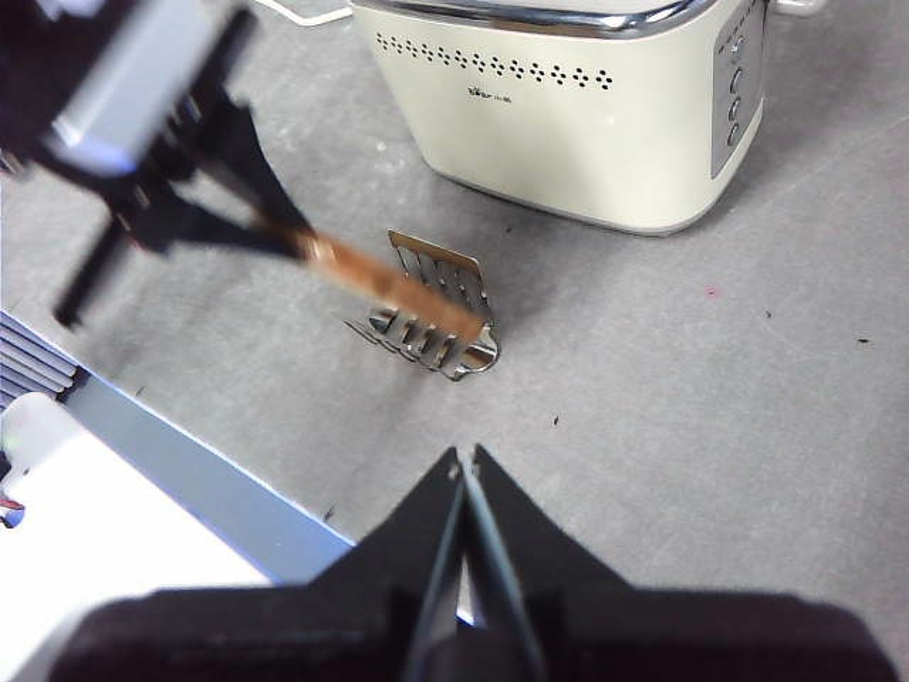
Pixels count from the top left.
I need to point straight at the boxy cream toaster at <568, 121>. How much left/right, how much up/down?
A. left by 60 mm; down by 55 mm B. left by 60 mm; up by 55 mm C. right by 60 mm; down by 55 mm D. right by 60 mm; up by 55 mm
D.

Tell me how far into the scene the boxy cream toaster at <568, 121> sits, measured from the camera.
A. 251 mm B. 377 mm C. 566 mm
B.

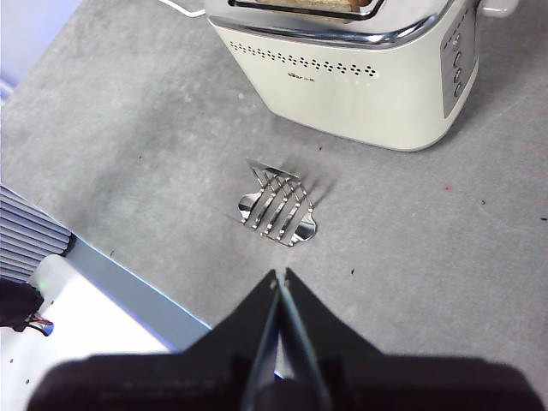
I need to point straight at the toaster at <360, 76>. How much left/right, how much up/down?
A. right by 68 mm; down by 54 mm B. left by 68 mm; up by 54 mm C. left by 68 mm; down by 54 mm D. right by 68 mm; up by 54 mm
D.

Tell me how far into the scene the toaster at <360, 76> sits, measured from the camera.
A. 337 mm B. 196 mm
A.

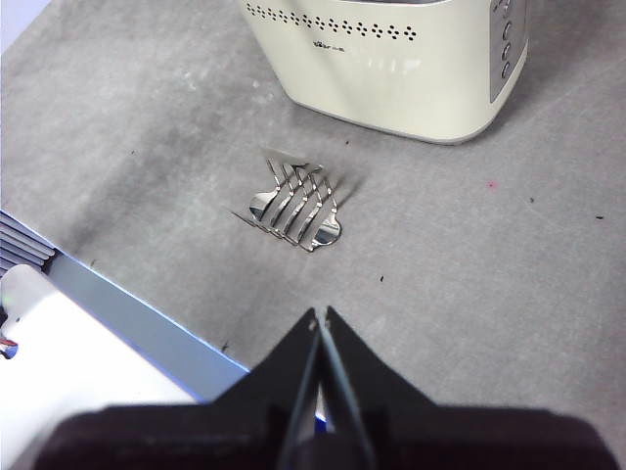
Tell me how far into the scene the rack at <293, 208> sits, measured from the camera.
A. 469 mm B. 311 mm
A.

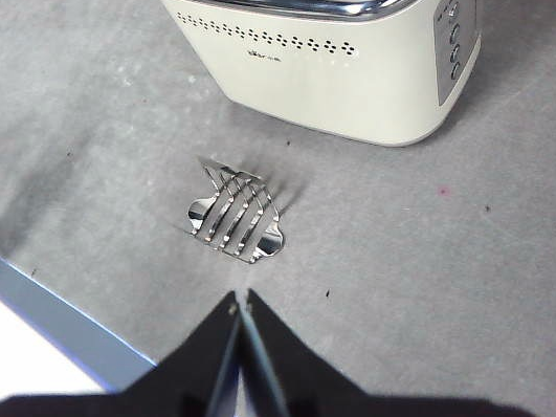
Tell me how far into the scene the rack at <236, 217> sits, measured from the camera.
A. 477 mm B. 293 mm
A.

